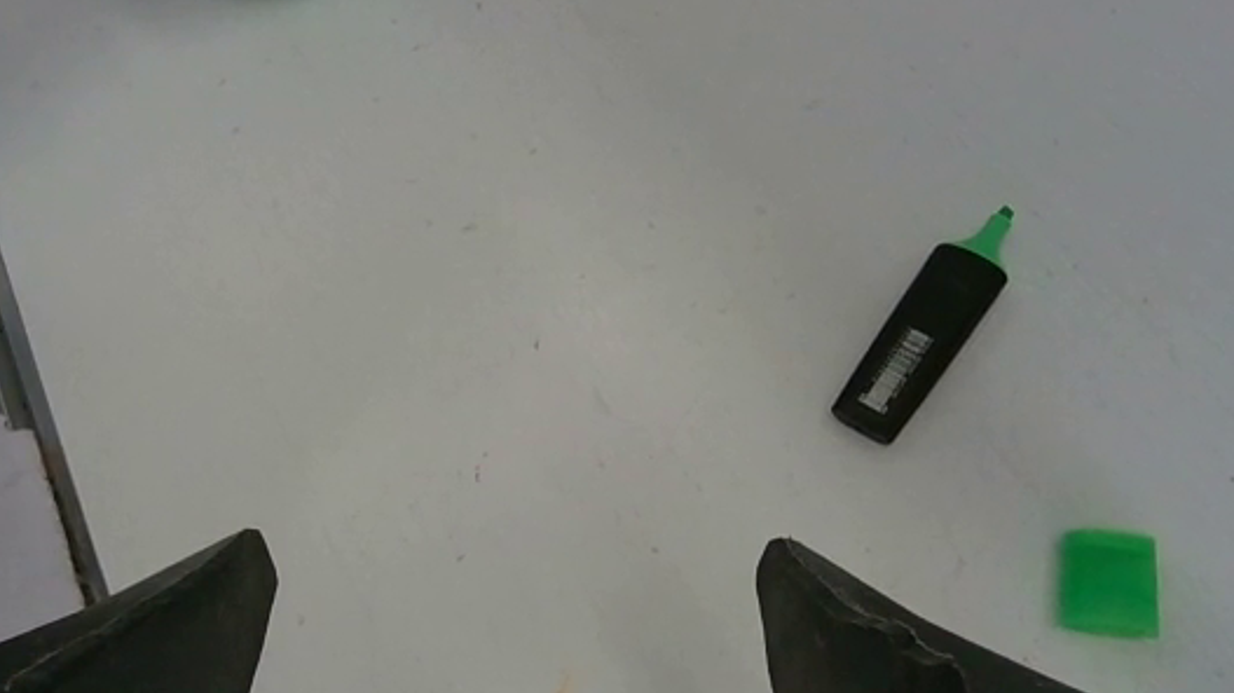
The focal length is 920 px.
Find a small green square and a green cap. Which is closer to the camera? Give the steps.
Small green square: at (1108, 567), depth: about 27.9 cm
Green cap: at (984, 244), depth: about 32.6 cm
Depths: 27.9 < 32.6
Answer: small green square
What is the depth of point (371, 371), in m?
0.38
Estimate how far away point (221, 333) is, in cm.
40.5
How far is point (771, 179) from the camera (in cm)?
36.8
